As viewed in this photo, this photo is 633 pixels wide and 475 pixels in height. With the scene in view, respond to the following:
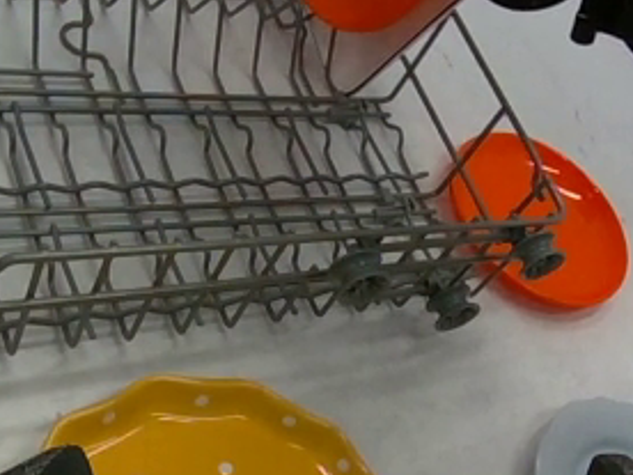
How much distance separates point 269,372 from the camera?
49.2 cm

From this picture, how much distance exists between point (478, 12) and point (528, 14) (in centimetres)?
6.3

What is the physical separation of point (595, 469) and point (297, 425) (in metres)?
0.329

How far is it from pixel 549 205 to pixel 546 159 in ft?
0.192

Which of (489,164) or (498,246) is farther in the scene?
(489,164)

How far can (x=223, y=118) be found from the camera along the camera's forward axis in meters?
0.592

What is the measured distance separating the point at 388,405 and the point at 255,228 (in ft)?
0.427

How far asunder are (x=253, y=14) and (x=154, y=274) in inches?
9.82

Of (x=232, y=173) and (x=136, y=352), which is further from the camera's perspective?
(x=232, y=173)

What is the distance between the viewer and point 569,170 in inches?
27.34

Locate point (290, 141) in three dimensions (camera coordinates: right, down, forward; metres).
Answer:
(-0.016, -0.061, 0.601)

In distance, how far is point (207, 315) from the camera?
49.7 centimetres

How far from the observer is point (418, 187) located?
0.628m

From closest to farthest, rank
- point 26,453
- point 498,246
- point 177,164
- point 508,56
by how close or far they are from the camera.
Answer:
point 26,453, point 177,164, point 498,246, point 508,56

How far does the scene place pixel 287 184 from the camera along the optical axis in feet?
1.902

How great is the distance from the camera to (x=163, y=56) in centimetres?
60.4

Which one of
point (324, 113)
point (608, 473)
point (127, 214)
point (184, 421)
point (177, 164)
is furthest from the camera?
point (324, 113)

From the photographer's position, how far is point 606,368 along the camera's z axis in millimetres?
605

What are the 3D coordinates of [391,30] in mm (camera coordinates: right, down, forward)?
(48, -129, 592)

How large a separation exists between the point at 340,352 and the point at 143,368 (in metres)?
0.118

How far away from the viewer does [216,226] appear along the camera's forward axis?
0.533 meters

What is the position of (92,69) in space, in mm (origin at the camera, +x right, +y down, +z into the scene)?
(-134, -99, 570)
